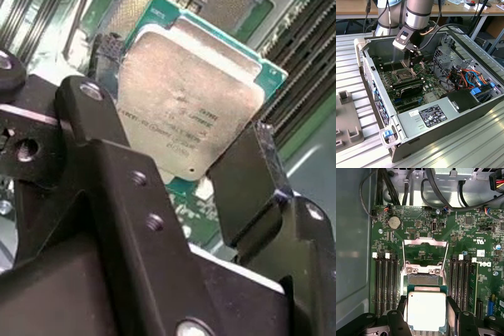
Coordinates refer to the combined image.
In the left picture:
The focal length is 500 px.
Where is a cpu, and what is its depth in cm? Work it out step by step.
Position in the image: (192, 100)
Endpoints: (122, 56), (241, 131)
Size in the image = sqrt((241 - 122)^2 + (131 - 56)^2) = 141 px
True size ≈ 4.4 cm
Depth = focal length * true size / size in the image = 500 * 4.4 / 141 = 15.6 cm
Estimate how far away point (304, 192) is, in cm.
24.1
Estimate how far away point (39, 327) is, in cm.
6.3
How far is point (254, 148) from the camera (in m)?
0.149
